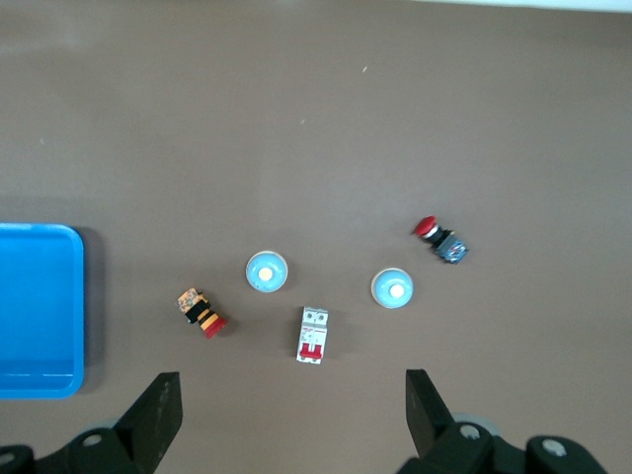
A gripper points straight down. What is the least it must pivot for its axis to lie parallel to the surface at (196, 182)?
roughly 90°
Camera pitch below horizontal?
roughly 88°
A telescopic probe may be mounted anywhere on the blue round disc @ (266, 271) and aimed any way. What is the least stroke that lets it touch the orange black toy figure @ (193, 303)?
roughly 2.6 inches
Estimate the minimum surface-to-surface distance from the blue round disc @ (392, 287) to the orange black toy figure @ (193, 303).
roughly 8.9 inches
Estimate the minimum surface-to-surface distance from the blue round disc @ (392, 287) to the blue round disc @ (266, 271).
roughly 5.1 inches
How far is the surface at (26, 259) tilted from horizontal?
roughly 1°
